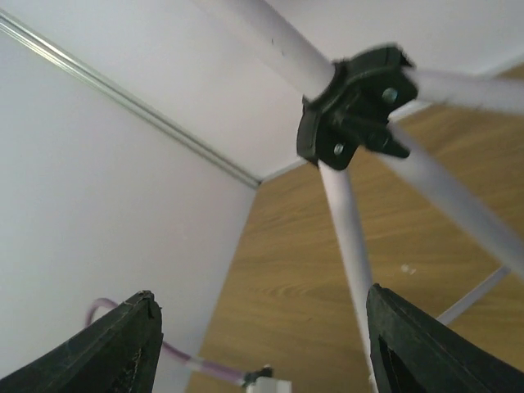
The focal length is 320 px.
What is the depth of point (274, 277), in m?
0.581
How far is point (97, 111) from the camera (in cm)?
71.8
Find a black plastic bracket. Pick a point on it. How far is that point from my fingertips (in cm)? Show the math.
Where the fingertips would meet: at (264, 307), depth ≈ 9.6 cm
Black plastic bracket: at (346, 119), depth ≈ 13.1 cm
Ahead = object depth - fingertip depth = 13.1 - 9.6 = 3.5 cm
Right of the fingertips ≈ 3.4 cm
Down from the fingertips ≈ -6.5 cm
Distance = sqrt(ahead^2 + right^2 + down^2) = sqrt(3.5^2 + 3.4^2 + (-6.5)^2) = 8.1 cm
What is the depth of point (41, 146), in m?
0.641
